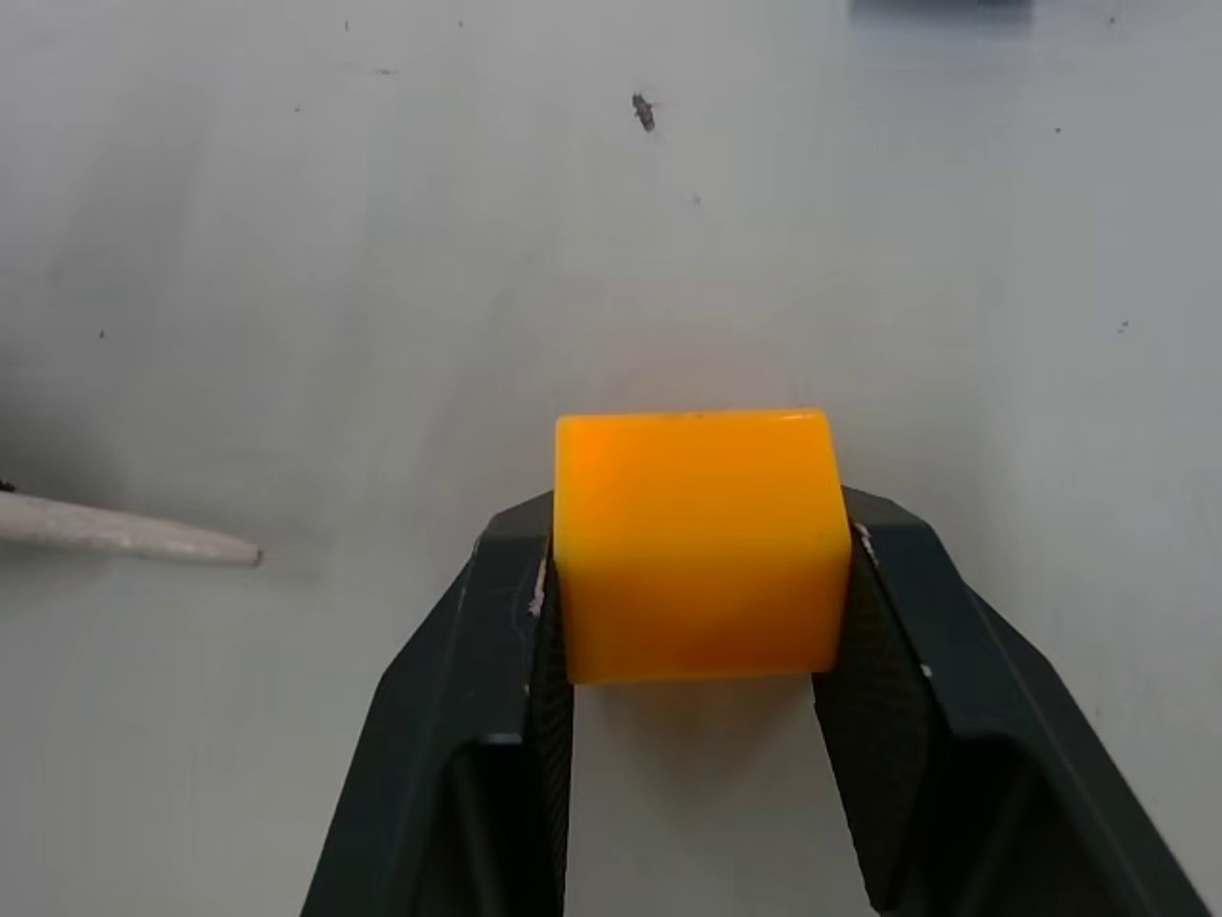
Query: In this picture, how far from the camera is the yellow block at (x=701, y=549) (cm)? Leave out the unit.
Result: 7.3
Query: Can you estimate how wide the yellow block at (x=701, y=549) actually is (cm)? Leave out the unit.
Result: 3.0
